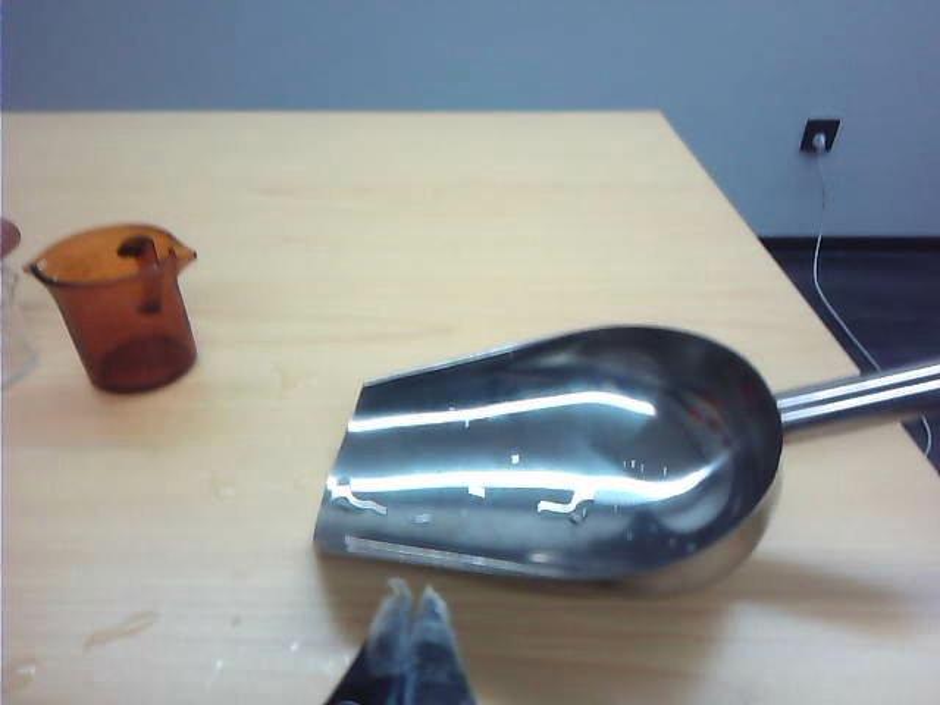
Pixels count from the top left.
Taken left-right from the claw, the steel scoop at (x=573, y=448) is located 4 cm right.
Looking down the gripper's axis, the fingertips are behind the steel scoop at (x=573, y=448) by 14 cm.
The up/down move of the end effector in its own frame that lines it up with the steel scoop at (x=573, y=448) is 9 cm down.
